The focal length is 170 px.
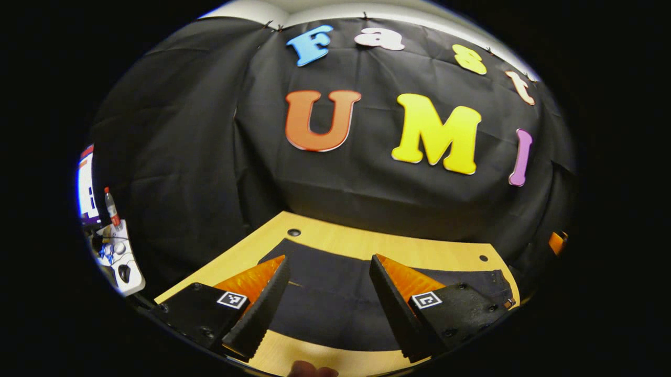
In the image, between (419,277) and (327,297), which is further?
(327,297)

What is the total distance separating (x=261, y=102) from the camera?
56.9cm

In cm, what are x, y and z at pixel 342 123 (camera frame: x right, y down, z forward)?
(2.7, -26.1, 53.1)

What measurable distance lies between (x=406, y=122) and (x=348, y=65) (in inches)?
12.78

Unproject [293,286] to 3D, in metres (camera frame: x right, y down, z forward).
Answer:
(-0.100, 0.267, 0.344)

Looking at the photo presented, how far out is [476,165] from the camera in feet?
1.420

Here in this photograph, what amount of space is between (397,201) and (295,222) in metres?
0.411

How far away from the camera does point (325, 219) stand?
695 millimetres

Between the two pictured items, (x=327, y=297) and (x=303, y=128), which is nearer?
(x=327, y=297)

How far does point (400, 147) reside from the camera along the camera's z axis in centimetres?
50.3

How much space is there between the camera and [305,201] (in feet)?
2.229

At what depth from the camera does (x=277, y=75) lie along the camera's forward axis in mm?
520

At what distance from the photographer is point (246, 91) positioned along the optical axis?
1.837ft

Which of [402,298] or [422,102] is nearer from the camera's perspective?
[402,298]

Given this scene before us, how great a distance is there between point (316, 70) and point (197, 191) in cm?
74.7

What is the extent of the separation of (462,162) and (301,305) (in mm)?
674

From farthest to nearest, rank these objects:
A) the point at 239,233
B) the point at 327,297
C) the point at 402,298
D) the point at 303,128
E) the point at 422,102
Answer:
the point at 239,233
the point at 303,128
the point at 422,102
the point at 327,297
the point at 402,298

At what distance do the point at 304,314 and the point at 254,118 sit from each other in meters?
0.787

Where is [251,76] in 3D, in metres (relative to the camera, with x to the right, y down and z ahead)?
(-0.383, -0.601, 0.528)

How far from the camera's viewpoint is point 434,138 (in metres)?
0.456

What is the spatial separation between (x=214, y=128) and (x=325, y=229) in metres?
0.690

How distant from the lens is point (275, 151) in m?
0.630

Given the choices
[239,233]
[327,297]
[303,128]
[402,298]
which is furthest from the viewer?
[239,233]
